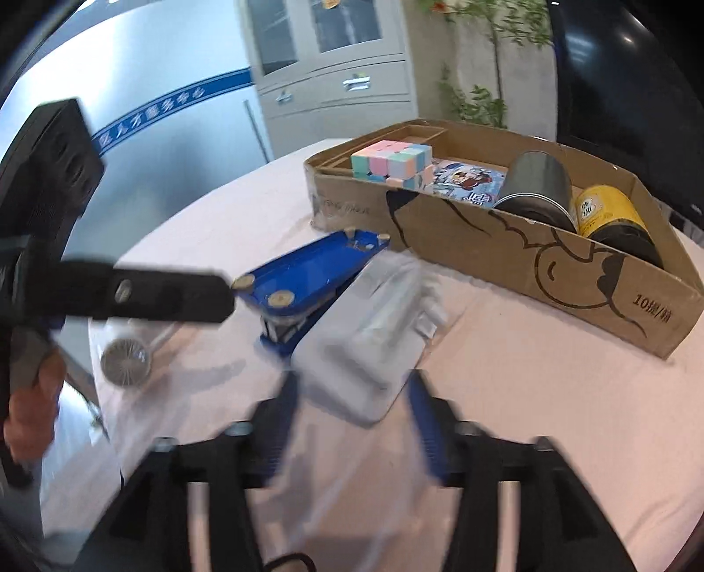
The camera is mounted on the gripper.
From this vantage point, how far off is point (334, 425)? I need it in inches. 6.4
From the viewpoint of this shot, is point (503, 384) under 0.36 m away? Yes
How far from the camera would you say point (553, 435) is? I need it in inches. 4.9
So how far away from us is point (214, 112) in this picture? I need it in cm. 103.6
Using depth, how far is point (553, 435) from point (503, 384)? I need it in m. 0.055
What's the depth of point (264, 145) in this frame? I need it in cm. 120.1
